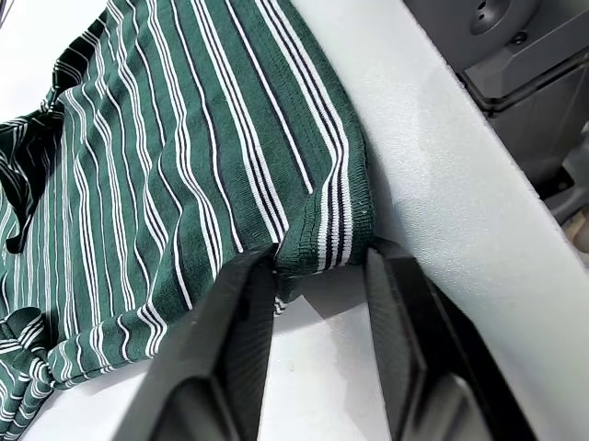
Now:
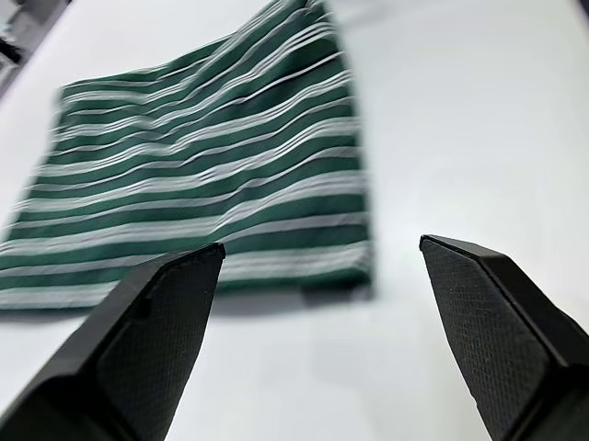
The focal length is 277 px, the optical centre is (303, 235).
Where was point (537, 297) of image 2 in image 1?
on the gripper
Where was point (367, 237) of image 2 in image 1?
moved
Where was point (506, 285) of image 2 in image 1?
on the gripper
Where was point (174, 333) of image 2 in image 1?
on the gripper
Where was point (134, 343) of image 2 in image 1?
on the gripper
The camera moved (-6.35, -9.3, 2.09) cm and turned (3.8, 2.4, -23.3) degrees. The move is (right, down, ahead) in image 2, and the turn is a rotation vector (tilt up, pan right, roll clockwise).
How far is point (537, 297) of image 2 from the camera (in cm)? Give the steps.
In image 1: it moves with the camera, so can't triangulate
Depth ≈ 5.8 cm
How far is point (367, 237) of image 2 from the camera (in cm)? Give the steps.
In image 1: it moved, so can't triangulate
Depth ≈ 14.6 cm
